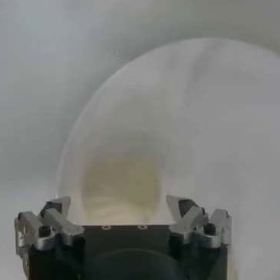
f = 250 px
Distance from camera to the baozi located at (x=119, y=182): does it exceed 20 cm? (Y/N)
Y
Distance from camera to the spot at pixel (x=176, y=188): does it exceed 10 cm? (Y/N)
Y
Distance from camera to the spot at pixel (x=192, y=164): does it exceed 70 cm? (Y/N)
N
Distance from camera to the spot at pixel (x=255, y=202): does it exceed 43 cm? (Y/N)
N
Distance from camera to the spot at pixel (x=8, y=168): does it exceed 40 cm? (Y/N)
N
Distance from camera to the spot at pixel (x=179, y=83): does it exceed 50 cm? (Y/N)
N
